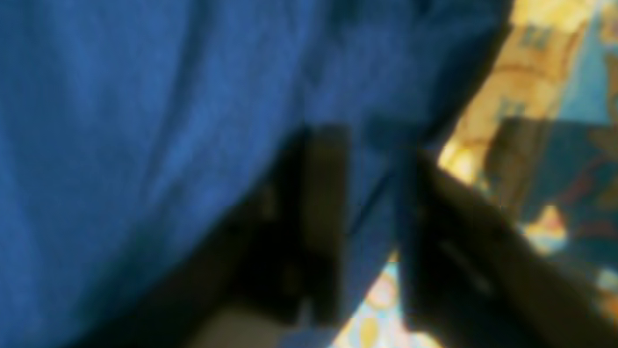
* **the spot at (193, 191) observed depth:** 26 cm.
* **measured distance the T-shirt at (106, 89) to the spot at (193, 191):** 8 cm.
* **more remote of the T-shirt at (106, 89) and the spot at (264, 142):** The T-shirt at (106, 89).
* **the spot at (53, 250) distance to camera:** 32 cm.
